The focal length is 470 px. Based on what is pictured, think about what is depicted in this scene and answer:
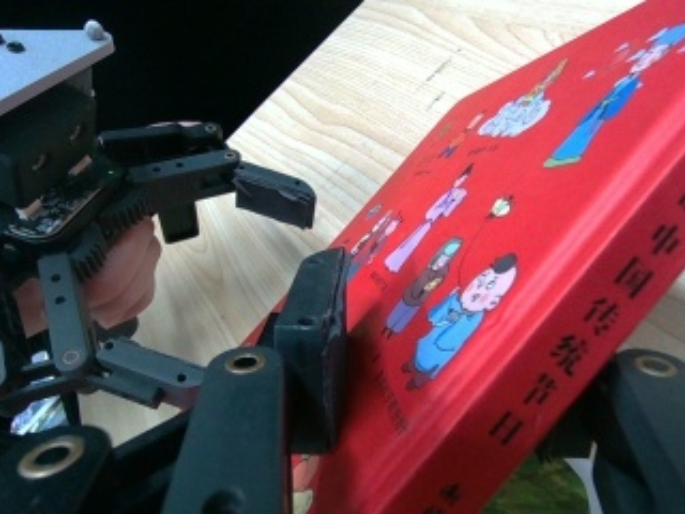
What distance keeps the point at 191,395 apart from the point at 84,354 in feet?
0.120

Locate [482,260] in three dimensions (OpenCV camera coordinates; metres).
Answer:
(0.023, 0.001, 0.075)

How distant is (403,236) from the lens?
5.26 inches

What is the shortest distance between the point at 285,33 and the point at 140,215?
1200mm

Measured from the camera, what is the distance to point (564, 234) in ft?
0.196

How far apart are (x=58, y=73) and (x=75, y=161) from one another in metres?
0.038

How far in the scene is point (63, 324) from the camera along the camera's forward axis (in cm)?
16.2

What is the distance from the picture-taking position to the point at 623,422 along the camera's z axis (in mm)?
58

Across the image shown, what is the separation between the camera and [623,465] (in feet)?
0.192

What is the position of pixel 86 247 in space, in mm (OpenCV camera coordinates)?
(-97, -4, 185)

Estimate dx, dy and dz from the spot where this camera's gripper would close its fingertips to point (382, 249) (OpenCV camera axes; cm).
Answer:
(-0.5, -0.9, 3.5)

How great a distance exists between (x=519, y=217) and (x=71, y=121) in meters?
0.164

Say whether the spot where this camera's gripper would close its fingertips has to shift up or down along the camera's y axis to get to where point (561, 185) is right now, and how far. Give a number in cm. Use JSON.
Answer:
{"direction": "up", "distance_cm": 1.8}

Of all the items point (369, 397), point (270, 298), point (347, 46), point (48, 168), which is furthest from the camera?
point (347, 46)

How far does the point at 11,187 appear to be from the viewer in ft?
0.538

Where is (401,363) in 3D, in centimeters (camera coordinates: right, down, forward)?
(1.0, 1.7, 7.5)

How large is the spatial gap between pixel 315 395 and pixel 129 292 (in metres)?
0.178

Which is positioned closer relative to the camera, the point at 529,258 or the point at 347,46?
the point at 529,258

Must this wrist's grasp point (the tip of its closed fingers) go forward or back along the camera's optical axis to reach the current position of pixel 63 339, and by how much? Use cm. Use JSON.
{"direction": "forward", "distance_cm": 4.8}

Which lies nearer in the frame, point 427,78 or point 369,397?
point 369,397

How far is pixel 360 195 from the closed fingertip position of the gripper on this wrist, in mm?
161

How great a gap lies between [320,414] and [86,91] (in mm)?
174

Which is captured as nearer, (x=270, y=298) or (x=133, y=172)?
(x=133, y=172)

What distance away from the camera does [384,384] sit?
0.246 ft

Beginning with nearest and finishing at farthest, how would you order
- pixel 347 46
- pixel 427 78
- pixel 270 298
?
pixel 270 298
pixel 427 78
pixel 347 46

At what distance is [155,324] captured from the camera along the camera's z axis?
31.6 centimetres

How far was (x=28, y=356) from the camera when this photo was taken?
16.4 centimetres
